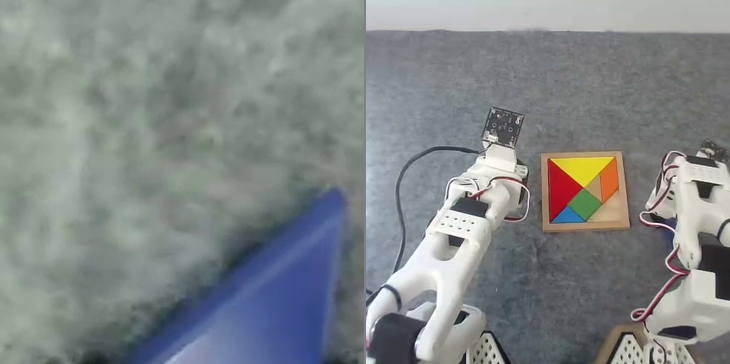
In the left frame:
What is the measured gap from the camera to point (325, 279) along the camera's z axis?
0.332ft

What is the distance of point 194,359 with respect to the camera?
10.7cm

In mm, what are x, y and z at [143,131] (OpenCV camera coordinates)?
(-5, -7, 95)

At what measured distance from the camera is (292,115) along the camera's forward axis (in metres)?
0.095

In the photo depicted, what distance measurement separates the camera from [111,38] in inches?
3.53

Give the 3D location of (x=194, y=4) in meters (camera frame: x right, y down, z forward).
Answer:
(0.001, -0.022, 0.088)

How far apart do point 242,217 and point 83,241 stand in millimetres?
24

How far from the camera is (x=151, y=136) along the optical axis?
9.5 cm

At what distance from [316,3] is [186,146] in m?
0.024

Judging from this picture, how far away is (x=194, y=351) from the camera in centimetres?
10.7

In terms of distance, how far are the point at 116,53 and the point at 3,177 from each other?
0.97 inches

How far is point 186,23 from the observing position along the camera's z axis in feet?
0.293

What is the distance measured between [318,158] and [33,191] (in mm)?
41

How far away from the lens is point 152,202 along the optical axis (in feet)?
0.327

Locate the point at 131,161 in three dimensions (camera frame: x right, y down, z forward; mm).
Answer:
(-7, -3, 97)

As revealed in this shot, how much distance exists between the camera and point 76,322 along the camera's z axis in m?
0.109

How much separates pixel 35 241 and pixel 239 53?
0.041 m

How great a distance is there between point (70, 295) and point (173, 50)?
0.042 m
